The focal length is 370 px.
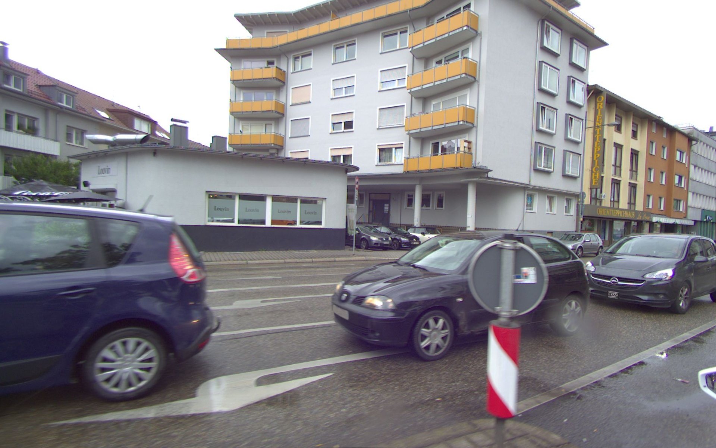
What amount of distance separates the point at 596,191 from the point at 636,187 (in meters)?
8.09

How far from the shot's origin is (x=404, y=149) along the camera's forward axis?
89.5 ft

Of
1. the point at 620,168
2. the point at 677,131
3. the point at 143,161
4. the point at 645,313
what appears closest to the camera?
the point at 645,313

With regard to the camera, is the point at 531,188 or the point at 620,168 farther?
the point at 620,168

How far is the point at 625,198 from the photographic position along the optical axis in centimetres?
3730

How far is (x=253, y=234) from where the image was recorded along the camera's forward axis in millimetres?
16806

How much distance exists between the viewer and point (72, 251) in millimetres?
3065

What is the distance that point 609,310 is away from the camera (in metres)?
7.06

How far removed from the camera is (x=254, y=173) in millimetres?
16666

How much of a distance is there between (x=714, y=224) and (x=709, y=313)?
234 feet

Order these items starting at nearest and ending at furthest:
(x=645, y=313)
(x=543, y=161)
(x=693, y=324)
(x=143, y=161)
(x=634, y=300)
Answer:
1. (x=693, y=324)
2. (x=645, y=313)
3. (x=634, y=300)
4. (x=143, y=161)
5. (x=543, y=161)

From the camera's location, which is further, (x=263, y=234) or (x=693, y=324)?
(x=263, y=234)

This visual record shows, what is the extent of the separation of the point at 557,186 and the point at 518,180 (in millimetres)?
5257

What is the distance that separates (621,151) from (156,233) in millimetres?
42683

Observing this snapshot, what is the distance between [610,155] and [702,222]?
31.3 m

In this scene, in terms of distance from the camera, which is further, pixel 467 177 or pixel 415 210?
pixel 415 210

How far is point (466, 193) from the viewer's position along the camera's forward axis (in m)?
23.6

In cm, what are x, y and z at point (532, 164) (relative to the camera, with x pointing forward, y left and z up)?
(2608, -1222, 426)

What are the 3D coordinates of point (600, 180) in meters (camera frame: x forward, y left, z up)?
(33.49, -21.86, 4.04)

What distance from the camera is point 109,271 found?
9.94 feet

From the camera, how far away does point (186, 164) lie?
15.5 meters

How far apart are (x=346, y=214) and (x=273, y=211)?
3.99 meters

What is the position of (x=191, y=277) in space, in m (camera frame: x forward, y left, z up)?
(3.46, 1.59, -0.46)
